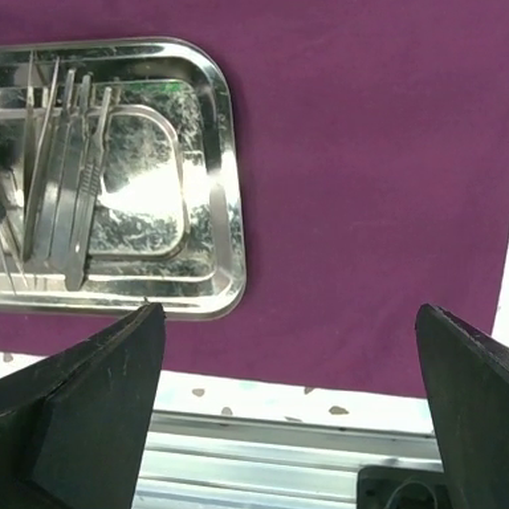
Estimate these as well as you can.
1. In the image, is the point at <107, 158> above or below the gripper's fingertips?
Above.
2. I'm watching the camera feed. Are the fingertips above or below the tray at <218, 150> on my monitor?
Below.
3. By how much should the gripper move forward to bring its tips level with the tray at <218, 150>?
5.6 inches.
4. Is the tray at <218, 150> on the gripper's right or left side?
Left.
